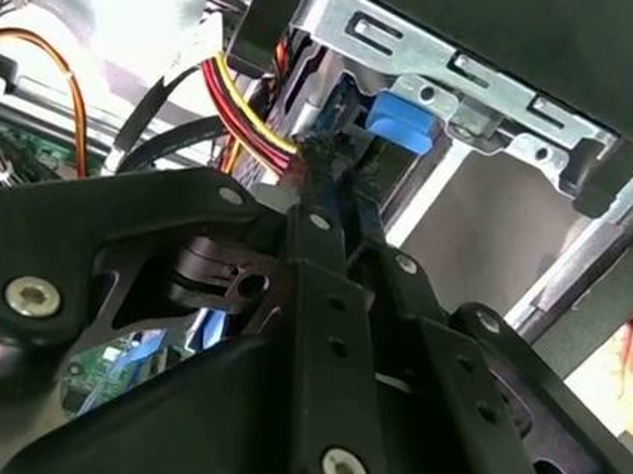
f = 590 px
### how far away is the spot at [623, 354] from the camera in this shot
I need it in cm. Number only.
41.2

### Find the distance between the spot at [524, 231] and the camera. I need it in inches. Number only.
8.4

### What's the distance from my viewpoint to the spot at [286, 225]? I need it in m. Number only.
0.119

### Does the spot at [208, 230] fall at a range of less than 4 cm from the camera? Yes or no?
No.

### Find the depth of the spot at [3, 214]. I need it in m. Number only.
0.076

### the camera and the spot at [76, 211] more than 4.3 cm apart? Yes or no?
Yes.

